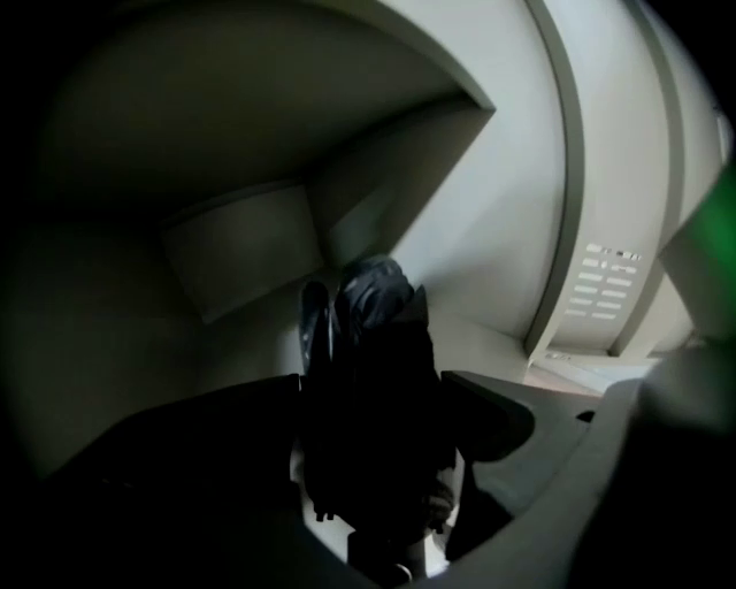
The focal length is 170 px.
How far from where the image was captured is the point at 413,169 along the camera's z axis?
0.148 m

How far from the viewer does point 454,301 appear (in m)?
0.184

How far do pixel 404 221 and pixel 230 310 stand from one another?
326 millimetres

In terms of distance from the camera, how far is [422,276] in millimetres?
205

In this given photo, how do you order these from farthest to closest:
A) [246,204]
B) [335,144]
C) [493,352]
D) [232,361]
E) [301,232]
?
[301,232], [246,204], [335,144], [232,361], [493,352]

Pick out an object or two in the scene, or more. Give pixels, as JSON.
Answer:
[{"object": "folded black umbrella", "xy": [374, 344]}]

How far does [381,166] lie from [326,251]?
0.217m

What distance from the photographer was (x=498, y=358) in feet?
0.410

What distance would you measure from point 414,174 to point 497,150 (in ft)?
0.262

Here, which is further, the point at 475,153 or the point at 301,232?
the point at 301,232

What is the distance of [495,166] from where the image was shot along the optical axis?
0.096 m

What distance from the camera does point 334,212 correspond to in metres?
0.283

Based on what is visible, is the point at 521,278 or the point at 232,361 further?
the point at 232,361

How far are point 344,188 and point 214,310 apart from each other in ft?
1.017

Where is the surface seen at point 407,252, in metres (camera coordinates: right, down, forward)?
(0.047, -0.049, 0.207)

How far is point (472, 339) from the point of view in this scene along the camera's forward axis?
148 mm

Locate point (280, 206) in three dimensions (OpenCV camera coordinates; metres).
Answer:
(-0.168, -0.162, 0.286)

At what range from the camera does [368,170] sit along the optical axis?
0.625ft
